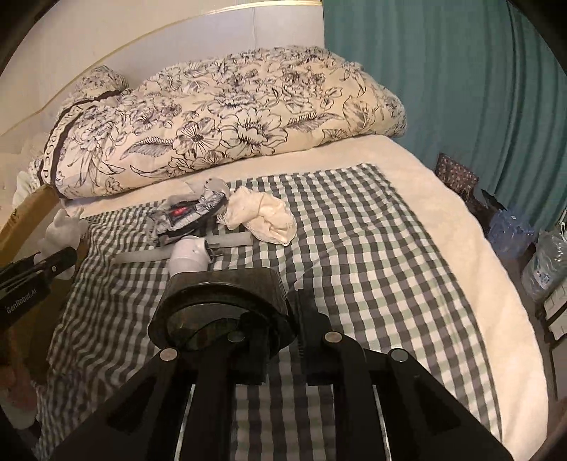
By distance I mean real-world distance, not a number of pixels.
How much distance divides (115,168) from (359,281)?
20.46 inches

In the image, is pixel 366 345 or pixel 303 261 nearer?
pixel 366 345

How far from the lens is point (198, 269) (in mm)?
214

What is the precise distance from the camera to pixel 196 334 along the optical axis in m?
0.105

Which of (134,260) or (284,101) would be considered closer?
(134,260)

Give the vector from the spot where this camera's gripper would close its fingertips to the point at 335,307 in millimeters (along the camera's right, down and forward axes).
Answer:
(46, 27, 61)

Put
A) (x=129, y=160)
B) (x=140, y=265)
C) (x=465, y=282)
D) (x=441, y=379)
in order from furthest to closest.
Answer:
(x=129, y=160) > (x=140, y=265) > (x=465, y=282) > (x=441, y=379)

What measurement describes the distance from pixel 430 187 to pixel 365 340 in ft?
0.964

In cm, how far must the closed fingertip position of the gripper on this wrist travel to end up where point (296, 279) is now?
8.6

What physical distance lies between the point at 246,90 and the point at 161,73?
33.9 centimetres

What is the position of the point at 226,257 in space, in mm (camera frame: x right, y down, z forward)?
(-66, 23, 251)

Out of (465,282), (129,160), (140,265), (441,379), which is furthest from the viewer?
(129,160)

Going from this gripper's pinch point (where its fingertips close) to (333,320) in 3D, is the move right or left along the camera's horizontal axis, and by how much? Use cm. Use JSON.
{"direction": "right", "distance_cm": 4.3}

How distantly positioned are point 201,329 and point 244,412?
0.090 metres

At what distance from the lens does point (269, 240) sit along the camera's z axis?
0.248m

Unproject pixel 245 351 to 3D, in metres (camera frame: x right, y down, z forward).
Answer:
(-0.014, 0.041, 0.071)

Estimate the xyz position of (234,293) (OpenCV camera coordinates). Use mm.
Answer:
(-21, 24, 92)

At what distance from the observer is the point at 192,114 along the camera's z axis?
388 mm

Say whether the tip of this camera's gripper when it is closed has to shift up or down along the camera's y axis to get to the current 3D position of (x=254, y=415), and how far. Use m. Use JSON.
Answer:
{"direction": "down", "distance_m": 0.100}

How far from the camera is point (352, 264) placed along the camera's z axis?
215 mm

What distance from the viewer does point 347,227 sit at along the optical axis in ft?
0.823

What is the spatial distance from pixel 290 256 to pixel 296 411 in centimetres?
15.6

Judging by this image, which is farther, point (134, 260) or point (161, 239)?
point (134, 260)

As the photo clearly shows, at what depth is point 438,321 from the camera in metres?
0.152

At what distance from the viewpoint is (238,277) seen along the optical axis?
0.104 meters

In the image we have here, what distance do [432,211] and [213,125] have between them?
0.425 meters

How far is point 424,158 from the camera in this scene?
4.286ft
